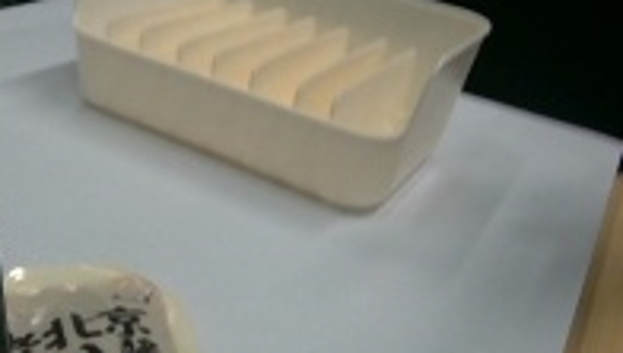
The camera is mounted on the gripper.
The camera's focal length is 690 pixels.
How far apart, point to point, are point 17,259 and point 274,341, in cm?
Approx. 11.9 cm
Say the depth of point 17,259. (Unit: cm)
Approx. 29.2 cm
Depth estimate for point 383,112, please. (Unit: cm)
Approx. 44.5 cm
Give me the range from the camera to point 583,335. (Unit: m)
Approx. 0.325 m
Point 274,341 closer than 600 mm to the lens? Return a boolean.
True
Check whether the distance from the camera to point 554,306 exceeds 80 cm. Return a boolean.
False
